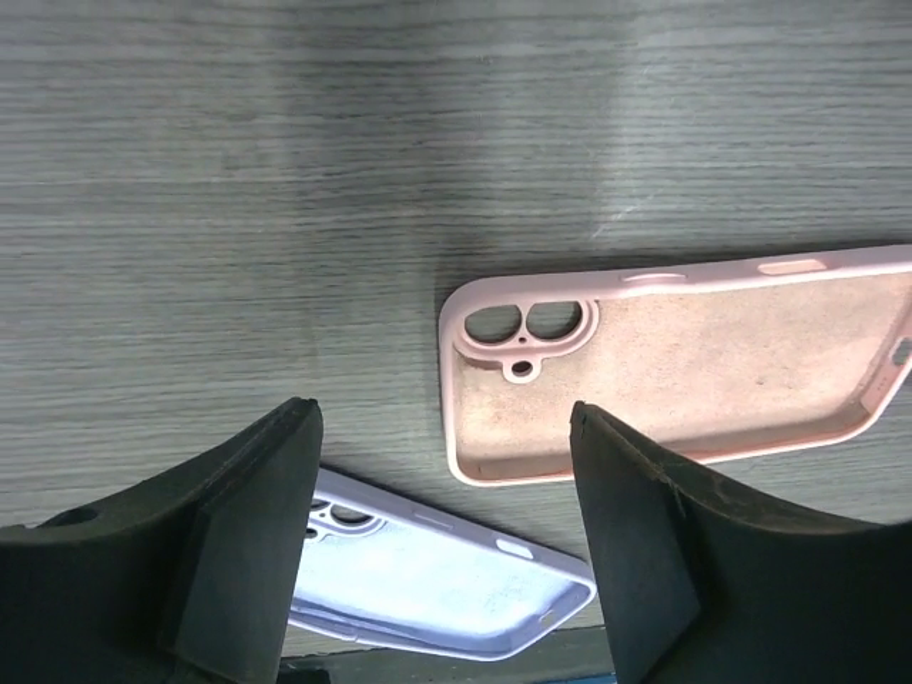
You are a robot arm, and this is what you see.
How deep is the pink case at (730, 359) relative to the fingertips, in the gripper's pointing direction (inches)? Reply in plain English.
To be level with the pink case at (730, 359), the gripper must still advance 1.1 in.
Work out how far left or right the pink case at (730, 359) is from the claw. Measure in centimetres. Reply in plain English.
The TCP must translate sideways to align with the pink case at (730, 359), by 9.1 cm to the right.
